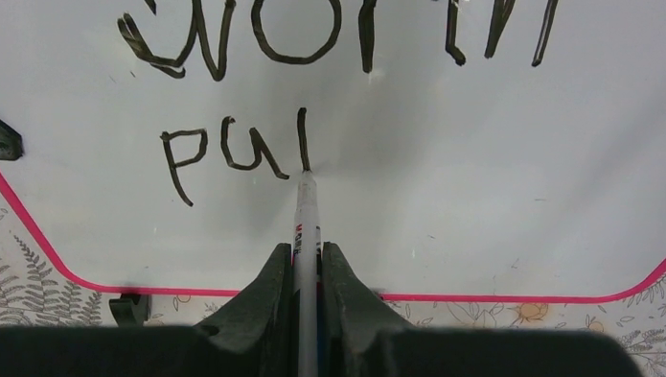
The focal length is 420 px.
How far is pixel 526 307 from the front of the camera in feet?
0.926

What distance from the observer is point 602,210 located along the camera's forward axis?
206 millimetres

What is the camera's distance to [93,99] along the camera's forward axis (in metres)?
0.162

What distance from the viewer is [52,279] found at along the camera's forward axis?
271mm

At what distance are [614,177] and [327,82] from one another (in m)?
0.137

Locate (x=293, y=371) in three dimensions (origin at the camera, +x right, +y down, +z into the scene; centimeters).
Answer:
(-0.9, 4.0, 8.8)

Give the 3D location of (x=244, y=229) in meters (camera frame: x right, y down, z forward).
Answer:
(-0.047, 0.022, 0.215)

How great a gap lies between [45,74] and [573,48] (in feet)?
0.642

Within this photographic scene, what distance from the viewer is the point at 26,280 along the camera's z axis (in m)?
0.270

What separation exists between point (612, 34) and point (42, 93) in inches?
8.38

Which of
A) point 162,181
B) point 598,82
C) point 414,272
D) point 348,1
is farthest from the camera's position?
point 414,272

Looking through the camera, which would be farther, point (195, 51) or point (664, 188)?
point (664, 188)

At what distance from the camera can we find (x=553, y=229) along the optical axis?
216mm

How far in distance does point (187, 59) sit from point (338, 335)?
0.121m

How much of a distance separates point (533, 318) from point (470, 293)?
6.3 cm

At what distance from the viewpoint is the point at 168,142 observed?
0.580 ft

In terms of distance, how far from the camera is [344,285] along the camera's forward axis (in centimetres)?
10.2

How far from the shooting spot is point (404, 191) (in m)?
0.197

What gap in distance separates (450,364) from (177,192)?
0.185m

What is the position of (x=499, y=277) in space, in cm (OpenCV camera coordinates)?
(9.6, 5.2, 24.4)

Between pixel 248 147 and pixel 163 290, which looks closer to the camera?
pixel 248 147

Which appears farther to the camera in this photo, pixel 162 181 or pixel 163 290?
pixel 163 290

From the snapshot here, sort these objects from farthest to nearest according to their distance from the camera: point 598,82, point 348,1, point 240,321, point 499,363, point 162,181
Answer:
point 162,181, point 598,82, point 348,1, point 240,321, point 499,363
